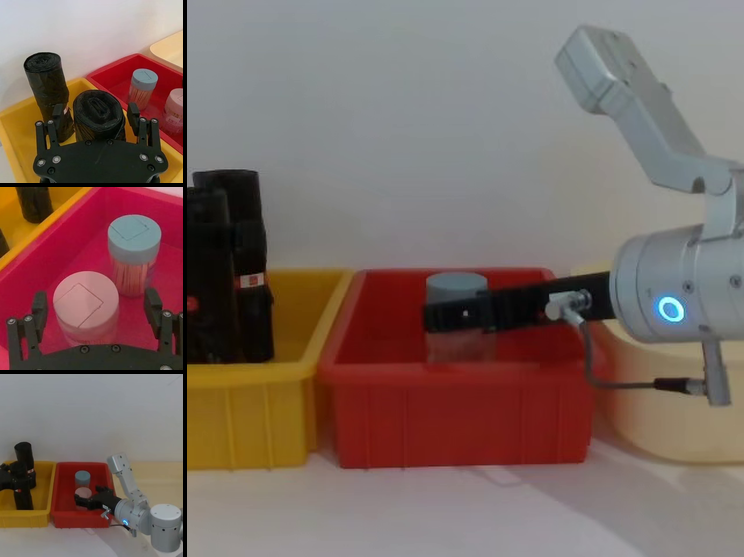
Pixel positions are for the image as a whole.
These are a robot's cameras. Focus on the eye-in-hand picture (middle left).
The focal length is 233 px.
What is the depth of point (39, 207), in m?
0.333
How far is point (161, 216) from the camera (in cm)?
28.0
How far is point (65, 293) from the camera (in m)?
0.173
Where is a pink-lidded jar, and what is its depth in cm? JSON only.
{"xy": [81, 313], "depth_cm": 16.1}
